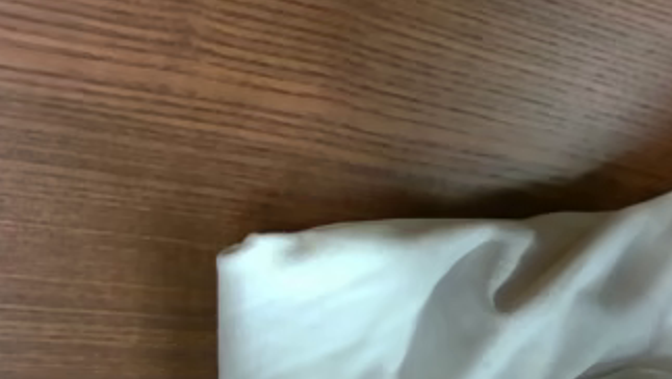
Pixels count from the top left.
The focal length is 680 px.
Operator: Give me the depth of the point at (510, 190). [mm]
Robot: Roughly 222mm.
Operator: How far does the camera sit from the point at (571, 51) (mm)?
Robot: Roughly 214mm.
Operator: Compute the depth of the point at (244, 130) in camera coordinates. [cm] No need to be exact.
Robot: Roughly 19cm.
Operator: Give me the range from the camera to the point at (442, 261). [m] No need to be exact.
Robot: Roughly 0.21m.
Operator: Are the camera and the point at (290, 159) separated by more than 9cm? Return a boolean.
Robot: True
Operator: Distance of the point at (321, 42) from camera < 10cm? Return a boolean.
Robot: False
